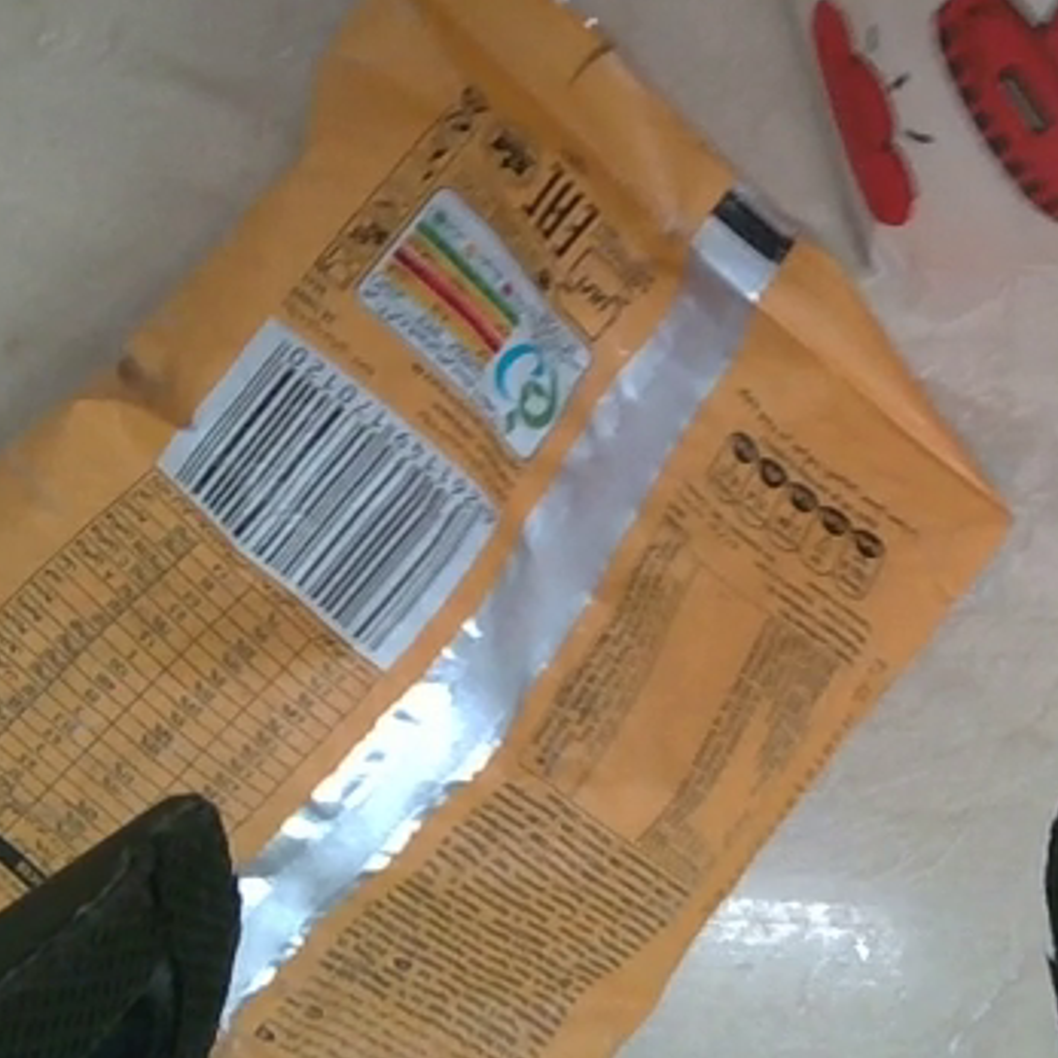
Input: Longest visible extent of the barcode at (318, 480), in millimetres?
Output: 44mm
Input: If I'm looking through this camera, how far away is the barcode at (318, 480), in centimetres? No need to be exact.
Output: 17cm
